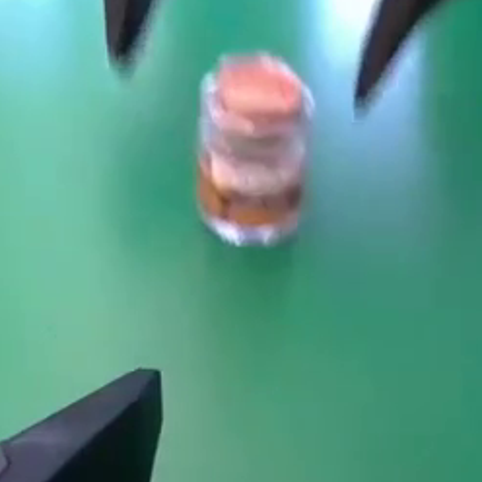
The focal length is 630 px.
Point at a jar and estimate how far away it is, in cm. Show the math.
Location: (255, 150)
Edges: (248, 244), (259, 52)
Span in the image = sqrt((259 - 248)^2 + (244 - 52)^2) = 192 px
Real span ≈ 6.6 cm
Depth = focal length * real span / span in the image = 630 * 6.6 / 192 = 21.7 cm
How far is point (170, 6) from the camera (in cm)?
33.7
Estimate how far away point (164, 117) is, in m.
0.274
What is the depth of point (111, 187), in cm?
24.3
